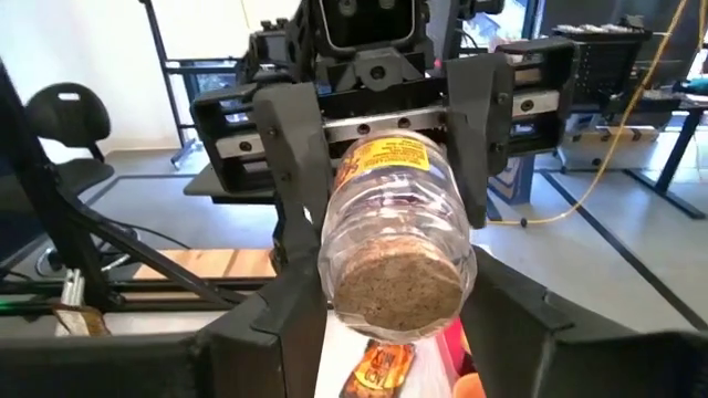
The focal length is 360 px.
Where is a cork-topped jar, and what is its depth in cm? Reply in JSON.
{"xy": [396, 254], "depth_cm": 8.2}
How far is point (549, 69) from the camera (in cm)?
17.1
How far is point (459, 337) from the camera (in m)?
0.554
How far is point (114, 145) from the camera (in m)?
3.560
